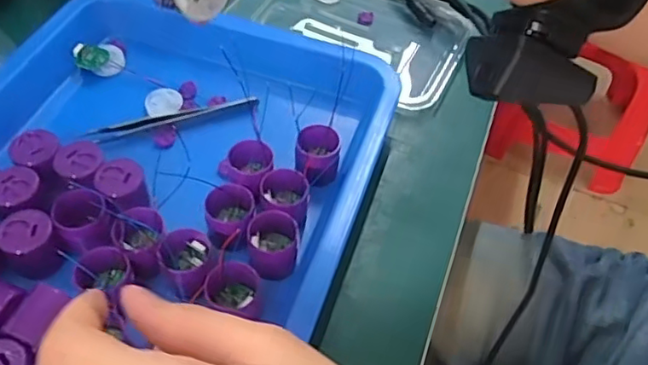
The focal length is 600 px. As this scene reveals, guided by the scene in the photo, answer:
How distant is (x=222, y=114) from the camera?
0.42 metres

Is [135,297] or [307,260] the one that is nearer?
[135,297]

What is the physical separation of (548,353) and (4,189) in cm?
40.4

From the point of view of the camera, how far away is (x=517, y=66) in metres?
0.27

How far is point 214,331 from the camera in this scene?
0.18 m

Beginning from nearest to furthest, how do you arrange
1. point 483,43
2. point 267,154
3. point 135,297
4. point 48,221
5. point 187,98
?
point 135,297
point 483,43
point 48,221
point 267,154
point 187,98

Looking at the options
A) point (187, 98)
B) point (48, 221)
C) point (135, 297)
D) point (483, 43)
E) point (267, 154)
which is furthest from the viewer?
point (187, 98)

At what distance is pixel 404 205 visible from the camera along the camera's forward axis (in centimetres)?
39.3

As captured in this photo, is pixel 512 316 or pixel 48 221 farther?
pixel 512 316

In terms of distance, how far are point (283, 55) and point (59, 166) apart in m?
0.18

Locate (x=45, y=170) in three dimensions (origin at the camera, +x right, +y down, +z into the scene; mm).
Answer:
(-169, -7, 362)

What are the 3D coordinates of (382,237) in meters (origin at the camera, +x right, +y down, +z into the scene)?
(0.038, 0.035, 0.384)

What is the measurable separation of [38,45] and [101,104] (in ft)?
0.19

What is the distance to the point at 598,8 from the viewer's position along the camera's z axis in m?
0.27

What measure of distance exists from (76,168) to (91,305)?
19.1 cm

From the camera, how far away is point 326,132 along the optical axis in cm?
39.2

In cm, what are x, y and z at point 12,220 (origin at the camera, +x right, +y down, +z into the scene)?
(-17.4, 2.1, 33.2)

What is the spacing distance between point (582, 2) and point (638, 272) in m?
0.31

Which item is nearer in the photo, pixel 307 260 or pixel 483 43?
pixel 483 43

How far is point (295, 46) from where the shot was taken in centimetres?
44.1

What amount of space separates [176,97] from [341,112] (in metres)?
0.12

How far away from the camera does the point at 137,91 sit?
1.468 ft

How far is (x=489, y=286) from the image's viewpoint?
47.8 centimetres
